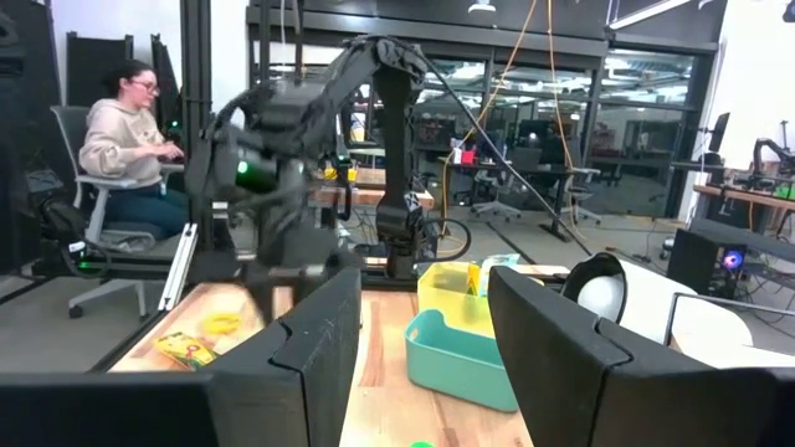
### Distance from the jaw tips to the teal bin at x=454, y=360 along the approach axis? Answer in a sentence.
Moving straight along its axis, the tool tip reaches the level of the teal bin at x=454, y=360 after 0.265 m.

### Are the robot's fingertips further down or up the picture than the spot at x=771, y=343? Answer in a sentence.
In the picture, the robot's fingertips appear further up.

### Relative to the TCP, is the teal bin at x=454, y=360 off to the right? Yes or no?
yes

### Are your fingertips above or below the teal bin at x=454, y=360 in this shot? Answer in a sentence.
In the shot, the fingertips are above the teal bin at x=454, y=360.

